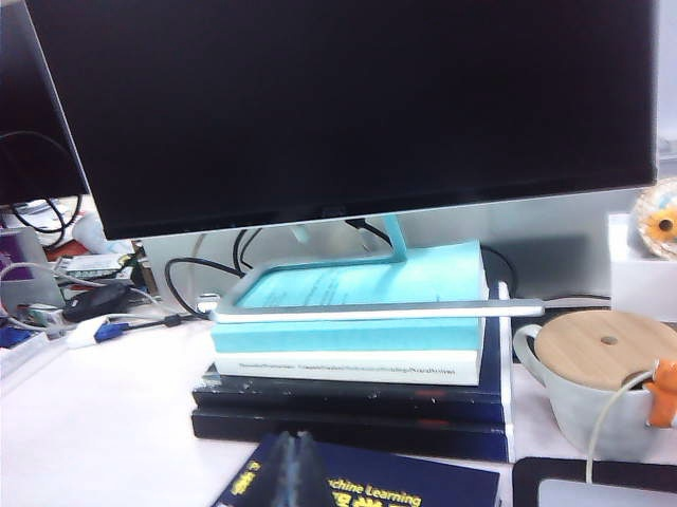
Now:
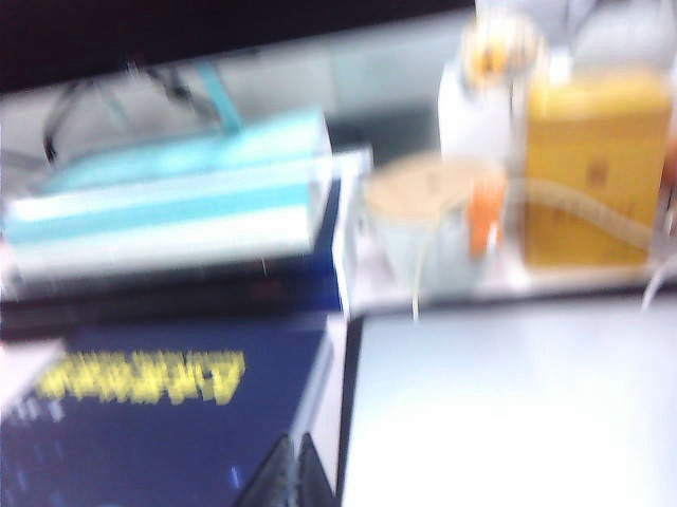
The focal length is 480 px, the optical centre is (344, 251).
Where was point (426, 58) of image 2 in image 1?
[586, 199]
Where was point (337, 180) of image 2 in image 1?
[496, 316]
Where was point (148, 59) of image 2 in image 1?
[348, 212]
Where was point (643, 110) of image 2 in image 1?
out of view
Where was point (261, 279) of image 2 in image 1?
[430, 418]
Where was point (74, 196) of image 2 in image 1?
[272, 316]
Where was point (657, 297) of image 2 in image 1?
out of view
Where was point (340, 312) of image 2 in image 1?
[506, 464]
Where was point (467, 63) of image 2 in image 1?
[644, 231]
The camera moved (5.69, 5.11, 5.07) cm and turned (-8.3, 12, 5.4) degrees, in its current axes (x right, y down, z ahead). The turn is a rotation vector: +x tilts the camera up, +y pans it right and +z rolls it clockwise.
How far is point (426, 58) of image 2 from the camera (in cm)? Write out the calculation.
Same point in image 1: (586, 199)
Lens distortion: small
Without the rotation = (586, 199) rotated by (8.3, -12, -5.4) degrees = (467, 117)
Disparity in y = 117 - 58 = 59 px
Pixels from centre = 117 - 251 = -134 px
Depth = (focal length * move down - pixels from centre * move ahead) / disparity = (480 * 5.11 - (-134) * 5.07) / 59 = (2452.8 - (-679.38)) / 59 = 3132.18 / 59 = 53.1 cm
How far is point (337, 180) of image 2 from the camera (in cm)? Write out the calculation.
Same point in image 1: (496, 316)
Lens distortion: small
Without the rotation = (496, 316) rotated by (8.3, -12, -5.4) degrees = (392, 235)
Disparity in x = 392 - 337 = 55 px
Pixels from centre = 392 - 344 = 48 px
Depth = (focal length * move right - pixels from centre * move ahead) / disparity = (480 * 5.69 - 48 * 5.07) / 55 = (2731.2 - 243.36) / 55 = 2487.84 / 55 = 45.2 cm
